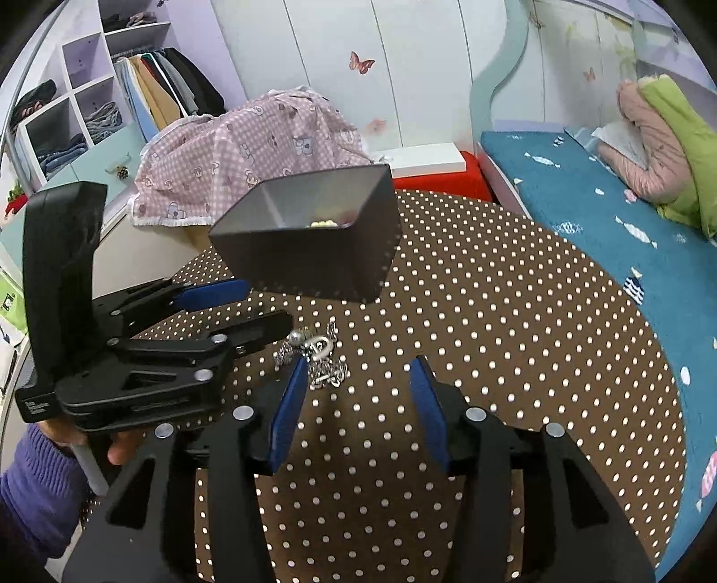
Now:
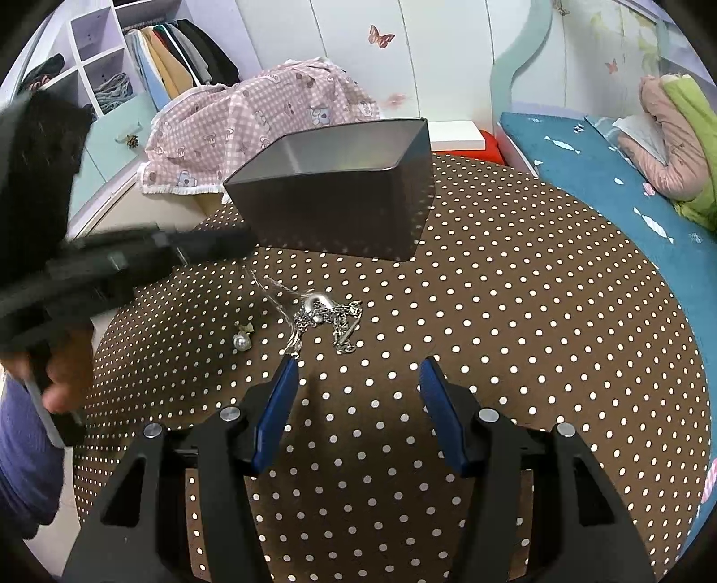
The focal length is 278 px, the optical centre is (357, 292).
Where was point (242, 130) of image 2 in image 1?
[227, 164]
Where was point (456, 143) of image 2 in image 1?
[437, 167]
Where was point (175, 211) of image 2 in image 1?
[165, 241]
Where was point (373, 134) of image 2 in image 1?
[342, 180]
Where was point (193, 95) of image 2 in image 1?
[180, 126]
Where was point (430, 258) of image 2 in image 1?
[394, 299]
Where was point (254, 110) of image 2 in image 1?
[238, 143]
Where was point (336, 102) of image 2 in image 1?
[319, 131]
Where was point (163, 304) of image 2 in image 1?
hidden
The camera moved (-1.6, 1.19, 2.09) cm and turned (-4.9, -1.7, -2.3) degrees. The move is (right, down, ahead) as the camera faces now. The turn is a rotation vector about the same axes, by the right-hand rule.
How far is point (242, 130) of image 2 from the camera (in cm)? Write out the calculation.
In image 1: (227, 164)
Lens distortion: too large to triangulate
Estimated depth ≈ 61.5 cm
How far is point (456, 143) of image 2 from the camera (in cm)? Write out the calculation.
In image 1: (437, 167)
Lens distortion: too large to triangulate
Estimated depth ≈ 98.8 cm
